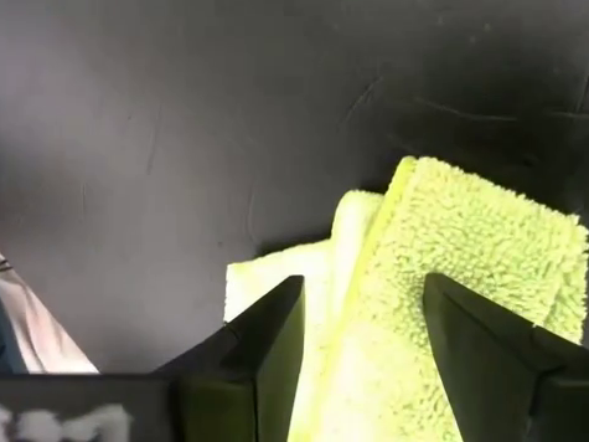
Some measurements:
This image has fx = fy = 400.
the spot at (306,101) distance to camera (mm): 132
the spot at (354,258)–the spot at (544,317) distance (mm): 52
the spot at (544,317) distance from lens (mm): 96
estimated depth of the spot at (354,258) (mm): 118
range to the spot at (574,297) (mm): 95
